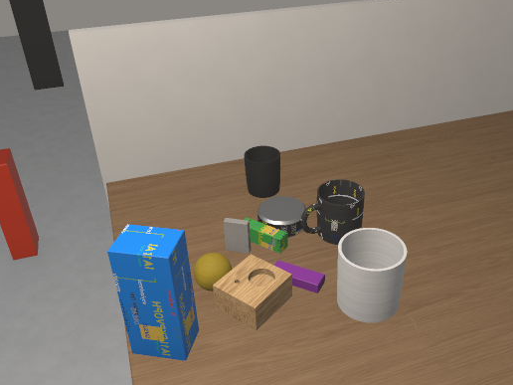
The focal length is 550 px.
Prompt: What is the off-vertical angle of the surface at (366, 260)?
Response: 1 degree.

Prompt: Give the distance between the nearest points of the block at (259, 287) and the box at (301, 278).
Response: 10 mm.

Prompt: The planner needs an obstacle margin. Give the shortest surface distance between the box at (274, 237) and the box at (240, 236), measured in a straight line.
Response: 17 mm.

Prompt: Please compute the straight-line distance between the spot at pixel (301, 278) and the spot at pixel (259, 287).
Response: 79 mm.

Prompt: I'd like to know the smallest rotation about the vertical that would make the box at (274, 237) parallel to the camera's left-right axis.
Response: 36 degrees.

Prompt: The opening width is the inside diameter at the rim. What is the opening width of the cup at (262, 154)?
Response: 61 mm.

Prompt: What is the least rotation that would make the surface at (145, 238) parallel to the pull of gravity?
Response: 90 degrees.

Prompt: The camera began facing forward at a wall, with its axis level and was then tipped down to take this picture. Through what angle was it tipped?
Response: 33 degrees.

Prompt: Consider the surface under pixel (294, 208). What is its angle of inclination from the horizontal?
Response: 0 degrees.

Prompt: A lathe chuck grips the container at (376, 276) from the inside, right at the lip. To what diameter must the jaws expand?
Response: 85 mm.

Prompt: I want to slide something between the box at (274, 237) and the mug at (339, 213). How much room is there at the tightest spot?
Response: 25 mm.

